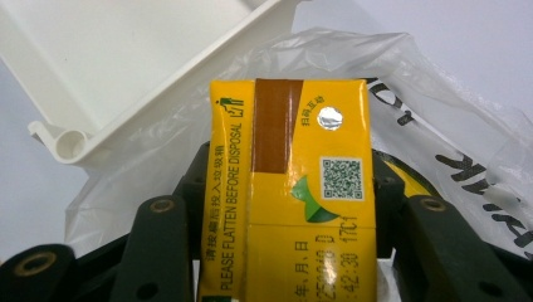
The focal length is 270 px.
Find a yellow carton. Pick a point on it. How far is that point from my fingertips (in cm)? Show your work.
Where the fingertips would meet: at (287, 166), depth: about 11.2 cm
Yellow carton: at (289, 230), depth: about 7.1 cm
Forward = object depth - fingertip depth = 7.1 - 11.2 = -4.1 cm
Right of the fingertips: about -0.3 cm
Down from the fingertips: about 1.4 cm
Distance = sqrt(forward^2 + right^2 + down^2) = sqrt((-4.1)^2 + (-0.3)^2 + 1.4^2) = 4.3 cm
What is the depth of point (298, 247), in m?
0.07
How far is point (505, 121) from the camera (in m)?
0.15
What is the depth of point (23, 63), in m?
0.23
